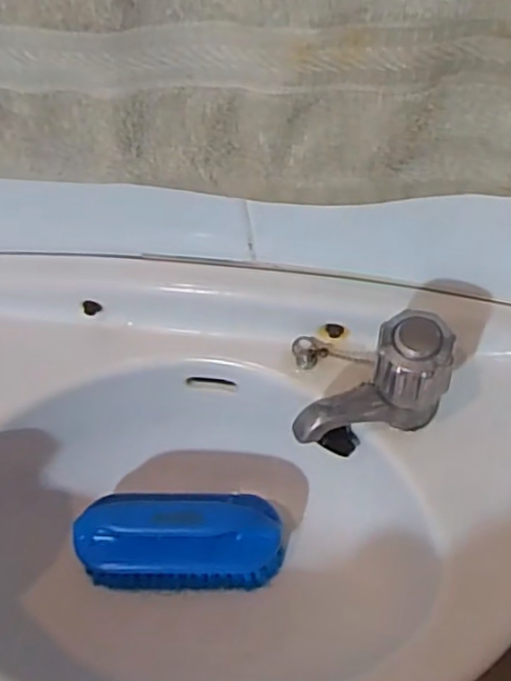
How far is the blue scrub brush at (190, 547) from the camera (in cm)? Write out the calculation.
Opposite edges: (72, 541), (284, 541)
True span parallel to the image plane ≈ 15.6 cm
Span in the image = 284 − 72 = 212 px
Focal length ≈ 680 px
Distance = focal length × true span ÷ span in the image = 680 × 15.6 ÷ 212 = 50.0 cm
